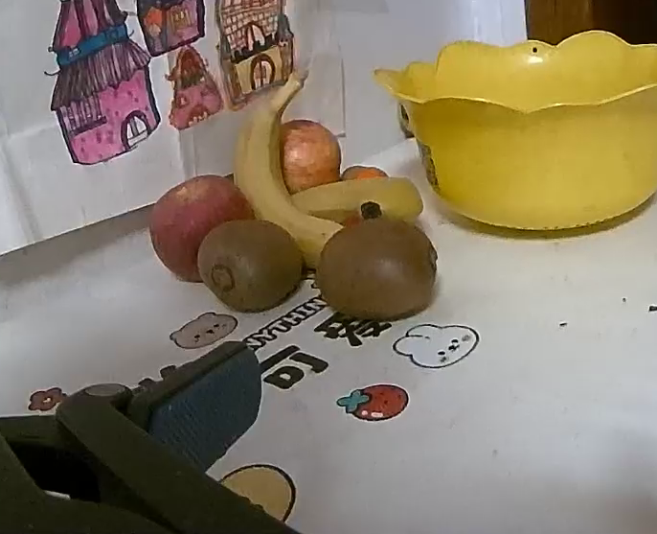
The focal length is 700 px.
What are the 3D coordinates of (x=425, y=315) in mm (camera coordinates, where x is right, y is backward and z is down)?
(51, -382, 26)

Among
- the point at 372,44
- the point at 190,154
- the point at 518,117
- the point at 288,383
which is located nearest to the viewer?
the point at 288,383

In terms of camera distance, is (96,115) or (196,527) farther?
(96,115)

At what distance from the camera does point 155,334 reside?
1.332 ft

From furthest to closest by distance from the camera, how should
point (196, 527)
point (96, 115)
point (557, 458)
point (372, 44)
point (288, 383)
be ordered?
point (372, 44) > point (96, 115) > point (288, 383) > point (557, 458) > point (196, 527)

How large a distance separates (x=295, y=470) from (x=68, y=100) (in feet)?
0.975

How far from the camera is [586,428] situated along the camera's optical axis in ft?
0.899

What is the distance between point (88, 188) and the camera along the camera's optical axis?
468mm

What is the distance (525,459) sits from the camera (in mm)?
265

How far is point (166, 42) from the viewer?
0.484 meters

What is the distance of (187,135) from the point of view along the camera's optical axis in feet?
1.681

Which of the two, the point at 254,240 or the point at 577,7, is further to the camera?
the point at 577,7

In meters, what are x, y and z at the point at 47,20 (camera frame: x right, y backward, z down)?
(-0.191, -0.426, -0.151)

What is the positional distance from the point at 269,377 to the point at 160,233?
0.148 meters

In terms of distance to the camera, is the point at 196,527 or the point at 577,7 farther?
the point at 577,7

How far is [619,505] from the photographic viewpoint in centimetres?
23.2

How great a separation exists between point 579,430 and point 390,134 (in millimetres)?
462

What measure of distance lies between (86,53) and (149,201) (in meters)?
0.113

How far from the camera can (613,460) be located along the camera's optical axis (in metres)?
0.253

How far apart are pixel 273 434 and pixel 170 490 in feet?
0.792

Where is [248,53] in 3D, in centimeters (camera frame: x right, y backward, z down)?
(-6.6, -54.4, -16.4)

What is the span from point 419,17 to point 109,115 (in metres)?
0.362

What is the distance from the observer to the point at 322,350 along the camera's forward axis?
36.6 cm
